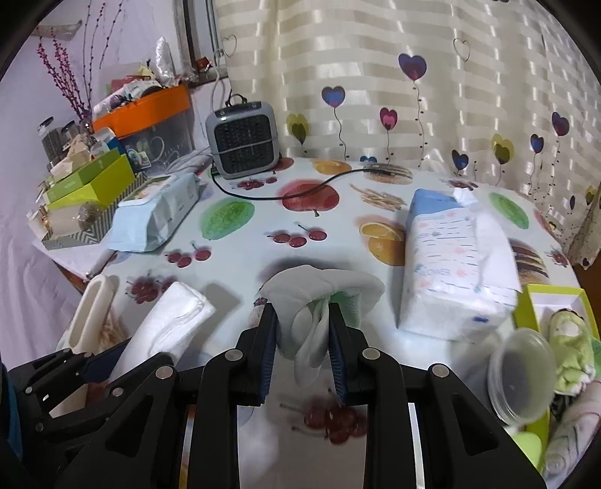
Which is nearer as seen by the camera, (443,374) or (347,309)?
(443,374)

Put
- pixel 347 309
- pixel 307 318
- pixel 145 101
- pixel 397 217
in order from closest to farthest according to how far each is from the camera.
pixel 307 318 → pixel 347 309 → pixel 397 217 → pixel 145 101

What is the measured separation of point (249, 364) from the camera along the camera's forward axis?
0.242ft

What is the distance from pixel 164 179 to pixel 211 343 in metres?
0.256

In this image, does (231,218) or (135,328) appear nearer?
(135,328)

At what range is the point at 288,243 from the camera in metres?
0.262

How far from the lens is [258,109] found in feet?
1.046

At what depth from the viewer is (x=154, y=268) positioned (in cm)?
25.2

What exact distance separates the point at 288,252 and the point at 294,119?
34.0 centimetres

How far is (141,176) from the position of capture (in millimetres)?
442

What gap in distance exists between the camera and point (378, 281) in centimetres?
12.1

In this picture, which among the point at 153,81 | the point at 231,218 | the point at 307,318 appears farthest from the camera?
the point at 153,81

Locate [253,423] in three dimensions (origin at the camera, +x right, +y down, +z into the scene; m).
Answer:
(-0.033, 0.124, 0.132)

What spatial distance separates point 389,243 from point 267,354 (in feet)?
0.678

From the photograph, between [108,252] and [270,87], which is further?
[270,87]

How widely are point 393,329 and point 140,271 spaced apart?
29.8cm

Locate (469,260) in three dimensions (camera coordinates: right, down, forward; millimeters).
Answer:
(120, 6, 131)

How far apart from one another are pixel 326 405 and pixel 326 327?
0.086 m

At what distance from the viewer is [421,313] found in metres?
0.149

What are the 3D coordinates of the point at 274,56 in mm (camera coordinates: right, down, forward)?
(-48, -391, 339)

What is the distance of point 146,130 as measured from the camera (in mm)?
421

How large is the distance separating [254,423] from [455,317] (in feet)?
0.542

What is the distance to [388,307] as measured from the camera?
0.630 ft
